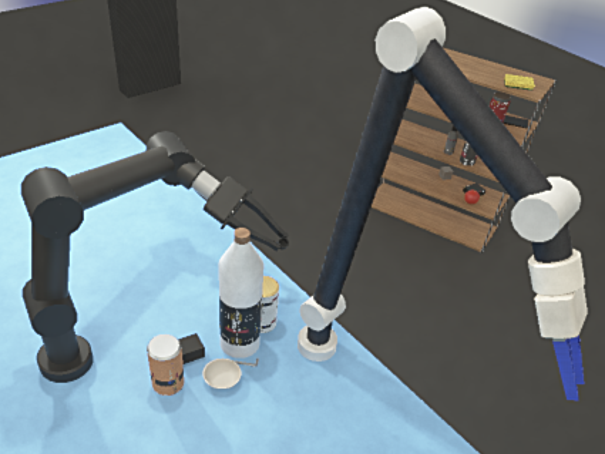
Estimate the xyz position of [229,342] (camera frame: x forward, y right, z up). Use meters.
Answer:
(1.259, -0.154, -0.244)

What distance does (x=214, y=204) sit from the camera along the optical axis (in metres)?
1.317

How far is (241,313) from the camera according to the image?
1.200m

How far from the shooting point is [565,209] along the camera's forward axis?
833 mm

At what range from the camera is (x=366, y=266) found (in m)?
2.965

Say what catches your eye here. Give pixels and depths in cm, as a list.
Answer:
- bowl (221,373): 124.4 cm
- block (191,347): 125.5 cm
- bottle (241,296): 117.0 cm

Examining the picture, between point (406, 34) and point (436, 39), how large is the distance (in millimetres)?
53

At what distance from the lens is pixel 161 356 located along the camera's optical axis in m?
1.119

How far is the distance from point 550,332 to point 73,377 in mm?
891

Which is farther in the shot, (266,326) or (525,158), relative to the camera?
(266,326)

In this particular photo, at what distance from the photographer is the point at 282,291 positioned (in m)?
1.460

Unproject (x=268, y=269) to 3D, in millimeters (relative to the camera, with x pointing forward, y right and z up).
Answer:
(1516, -87, -109)

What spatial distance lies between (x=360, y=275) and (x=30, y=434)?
6.527 ft

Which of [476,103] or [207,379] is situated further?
[207,379]

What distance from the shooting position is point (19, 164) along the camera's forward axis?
1.785 meters

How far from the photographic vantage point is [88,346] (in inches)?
48.46

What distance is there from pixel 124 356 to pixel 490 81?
6.820 ft

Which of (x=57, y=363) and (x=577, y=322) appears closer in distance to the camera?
(x=577, y=322)
